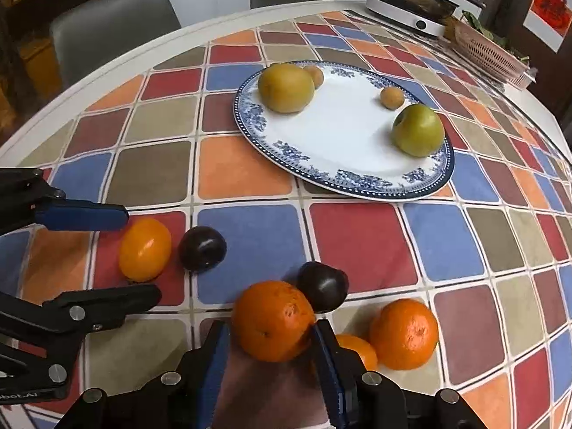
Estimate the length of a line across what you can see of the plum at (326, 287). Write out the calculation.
True size ≈ 3.0 cm
Opposite edges: (308, 262), (339, 306)
Apparent size = √((339 - 308)² + (306 - 262)²) = 54 px
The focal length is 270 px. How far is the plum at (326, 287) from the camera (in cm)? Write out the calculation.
Depth = focal length · true size / apparent size = 270 · 3.0 / 54 = 15.0 cm
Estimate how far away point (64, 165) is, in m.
0.20
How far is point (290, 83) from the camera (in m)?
0.20
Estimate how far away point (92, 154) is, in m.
0.21
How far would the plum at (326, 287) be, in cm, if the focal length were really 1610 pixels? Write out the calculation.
Depth = focal length · true size / apparent size = 1610 · 3.0 / 54 = 89.4 cm
